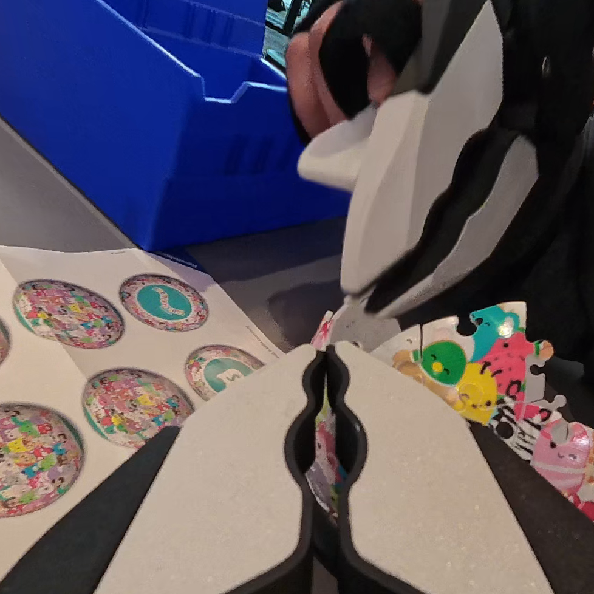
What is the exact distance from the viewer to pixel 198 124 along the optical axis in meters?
0.252

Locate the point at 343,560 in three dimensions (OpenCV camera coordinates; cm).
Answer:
(0.7, 3.9, 6.5)

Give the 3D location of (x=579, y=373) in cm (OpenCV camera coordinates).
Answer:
(24.9, 6.9, 40.7)

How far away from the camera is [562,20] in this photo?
178 millimetres

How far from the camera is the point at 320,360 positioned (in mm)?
117

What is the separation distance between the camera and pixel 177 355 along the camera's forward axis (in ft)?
0.789

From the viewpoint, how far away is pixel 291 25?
183.99 inches

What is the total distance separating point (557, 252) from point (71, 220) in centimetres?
33.5

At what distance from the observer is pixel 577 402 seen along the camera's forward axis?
0.375 meters

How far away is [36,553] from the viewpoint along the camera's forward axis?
0.068 meters

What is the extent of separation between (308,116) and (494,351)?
0.144 m

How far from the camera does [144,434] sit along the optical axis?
0.637 feet

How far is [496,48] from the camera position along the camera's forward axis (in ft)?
0.530

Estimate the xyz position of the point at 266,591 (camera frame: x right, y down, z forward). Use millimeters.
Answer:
(-4, 41, 61)
